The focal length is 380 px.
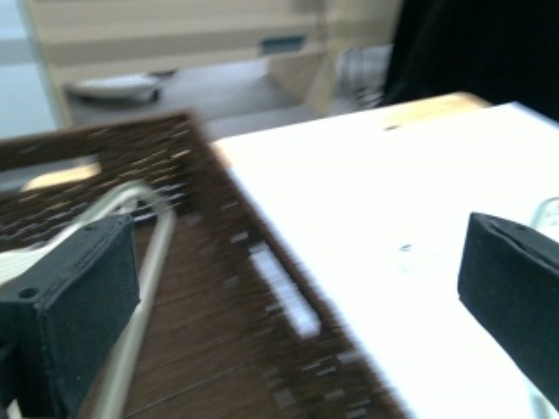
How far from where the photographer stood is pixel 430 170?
0.52 metres

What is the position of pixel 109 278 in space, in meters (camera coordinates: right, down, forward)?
(-0.037, 0.015, 0.080)

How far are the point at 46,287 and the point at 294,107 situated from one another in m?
1.98

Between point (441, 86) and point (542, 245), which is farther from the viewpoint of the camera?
point (441, 86)

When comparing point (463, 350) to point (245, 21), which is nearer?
point (463, 350)

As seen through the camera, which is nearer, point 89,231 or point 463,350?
point 89,231

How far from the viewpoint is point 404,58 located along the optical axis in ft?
5.09

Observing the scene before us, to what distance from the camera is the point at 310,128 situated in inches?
24.30

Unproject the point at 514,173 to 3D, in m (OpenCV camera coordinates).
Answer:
(0.321, -0.049, 0.534)

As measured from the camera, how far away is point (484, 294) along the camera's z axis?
0.09 metres

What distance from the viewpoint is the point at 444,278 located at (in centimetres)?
37.6

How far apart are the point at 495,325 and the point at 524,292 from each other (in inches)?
0.52

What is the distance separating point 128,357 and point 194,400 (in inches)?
2.42

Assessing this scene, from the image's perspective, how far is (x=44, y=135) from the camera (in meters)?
0.29

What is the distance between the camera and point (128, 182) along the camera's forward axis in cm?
34.9

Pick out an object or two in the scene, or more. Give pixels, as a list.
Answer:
- basket hanger [152, 229]

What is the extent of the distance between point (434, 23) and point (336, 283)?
1352 mm

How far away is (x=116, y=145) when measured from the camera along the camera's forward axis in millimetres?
323
